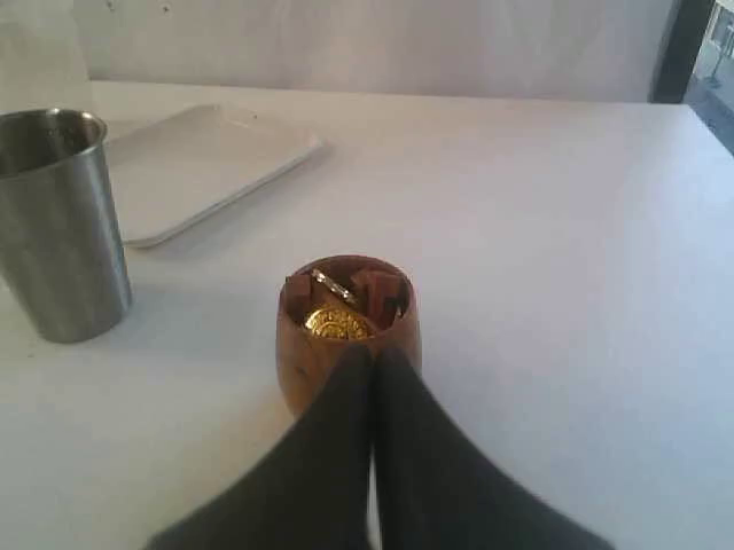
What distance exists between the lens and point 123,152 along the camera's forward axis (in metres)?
0.584

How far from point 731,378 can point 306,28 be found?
565 millimetres

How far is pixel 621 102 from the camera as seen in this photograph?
27.11 inches

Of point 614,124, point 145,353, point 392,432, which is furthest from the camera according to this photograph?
point 614,124

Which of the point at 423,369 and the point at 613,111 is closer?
the point at 423,369

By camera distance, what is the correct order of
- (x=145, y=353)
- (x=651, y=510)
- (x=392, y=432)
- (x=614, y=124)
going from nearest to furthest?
1. (x=392, y=432)
2. (x=651, y=510)
3. (x=145, y=353)
4. (x=614, y=124)

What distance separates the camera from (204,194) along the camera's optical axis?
1.675 ft

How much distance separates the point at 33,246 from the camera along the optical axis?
1.021ft

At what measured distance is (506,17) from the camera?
25.39 inches

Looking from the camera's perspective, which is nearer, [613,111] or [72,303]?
[72,303]

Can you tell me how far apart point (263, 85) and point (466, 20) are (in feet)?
0.867

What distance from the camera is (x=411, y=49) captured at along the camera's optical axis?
67.9cm

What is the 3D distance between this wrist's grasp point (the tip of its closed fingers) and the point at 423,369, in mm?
218

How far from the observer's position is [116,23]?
704mm

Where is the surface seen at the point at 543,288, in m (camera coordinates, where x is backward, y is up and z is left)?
(-0.393, -0.026, -0.123)

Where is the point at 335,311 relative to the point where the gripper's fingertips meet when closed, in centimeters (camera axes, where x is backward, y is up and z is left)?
(-15.2, 0.4, 1.6)

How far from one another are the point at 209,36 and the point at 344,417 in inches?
27.77

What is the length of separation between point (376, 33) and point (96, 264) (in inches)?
18.10

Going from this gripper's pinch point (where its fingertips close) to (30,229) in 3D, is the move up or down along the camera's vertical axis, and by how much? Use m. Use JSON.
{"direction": "up", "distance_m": 0.045}

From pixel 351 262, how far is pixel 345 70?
48.2 centimetres

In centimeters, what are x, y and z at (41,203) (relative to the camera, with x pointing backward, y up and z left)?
(-29.7, 2.4, 16.8)

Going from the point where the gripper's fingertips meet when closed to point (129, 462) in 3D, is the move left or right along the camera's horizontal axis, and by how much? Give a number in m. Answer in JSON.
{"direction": "left", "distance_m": 0.119}

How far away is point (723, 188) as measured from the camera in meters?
0.506

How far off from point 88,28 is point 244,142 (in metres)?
0.291

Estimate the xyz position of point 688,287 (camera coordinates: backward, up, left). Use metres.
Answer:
(-0.392, -0.025, -0.222)

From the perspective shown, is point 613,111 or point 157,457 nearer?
point 157,457

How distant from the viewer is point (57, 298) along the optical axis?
336mm
